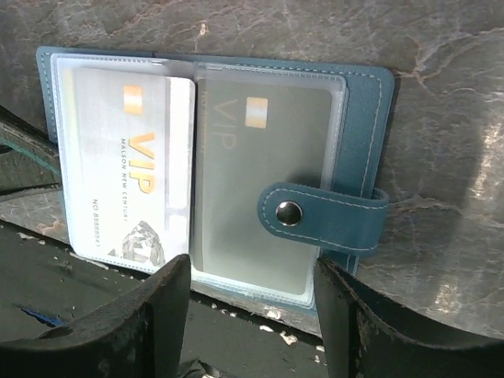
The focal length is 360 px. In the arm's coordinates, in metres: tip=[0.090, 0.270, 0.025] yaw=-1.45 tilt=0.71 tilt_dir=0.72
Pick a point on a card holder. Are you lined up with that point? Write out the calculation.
Card holder: pixel (285, 200)
Going straight down, the gripper lands at: (261, 255)
Gap right in the image ≈ 0.016 m
Gap up in the image ≈ 0.030 m
Image right, in the arm's axes = (cos(yaw), sin(yaw)) = (cos(-1.45), sin(-1.45)) = (0.121, -0.993)
Image up, in the arm's axes = (-sin(yaw), cos(yaw)) = (0.993, 0.121)
Move = gap right × image right + gap up × image up = 0.016 × (0.121, -0.993) + 0.030 × (0.993, 0.121) = (0.032, -0.012) m
New position = tip + move = (0.090, 0.270) + (0.032, -0.012) = (0.122, 0.258) m
Distance to move = √(0.032² + (-0.012)²) = 0.034 m
Lined up (within 0.02 m)? 0.034 ≥ 0.02, so no
